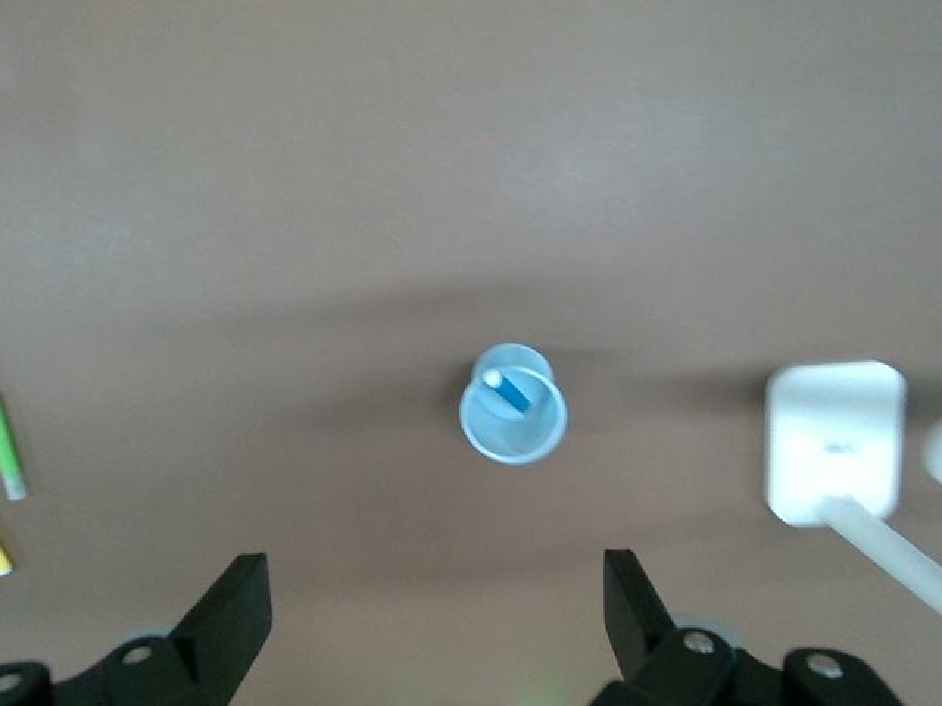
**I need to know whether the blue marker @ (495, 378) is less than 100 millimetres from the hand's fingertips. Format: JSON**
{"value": false}

